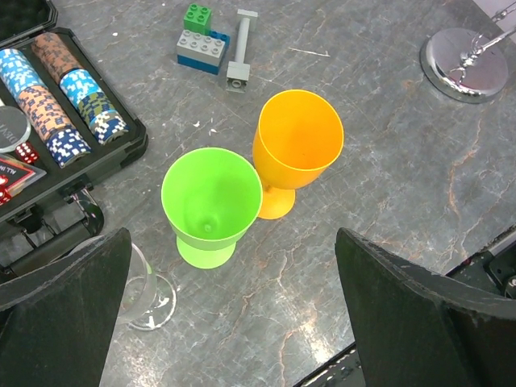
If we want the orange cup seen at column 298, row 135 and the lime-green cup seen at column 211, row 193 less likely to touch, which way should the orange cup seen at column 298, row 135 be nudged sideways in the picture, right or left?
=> Right
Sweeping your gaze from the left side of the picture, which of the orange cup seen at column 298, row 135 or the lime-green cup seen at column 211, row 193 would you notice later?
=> The orange cup
